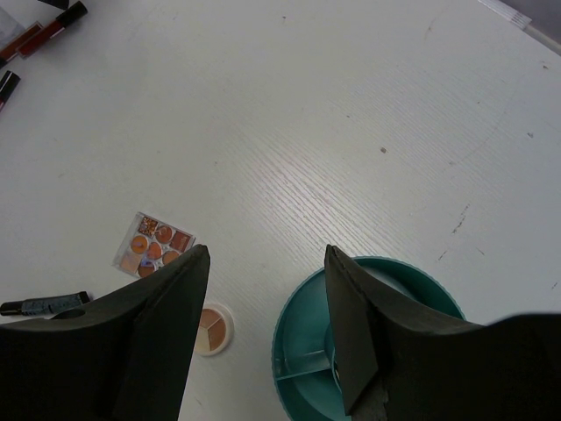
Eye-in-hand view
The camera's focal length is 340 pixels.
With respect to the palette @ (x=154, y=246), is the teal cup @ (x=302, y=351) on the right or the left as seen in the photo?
Right.

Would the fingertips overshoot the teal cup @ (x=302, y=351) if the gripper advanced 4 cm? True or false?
True.

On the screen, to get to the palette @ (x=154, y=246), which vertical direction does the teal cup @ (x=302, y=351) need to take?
Up.

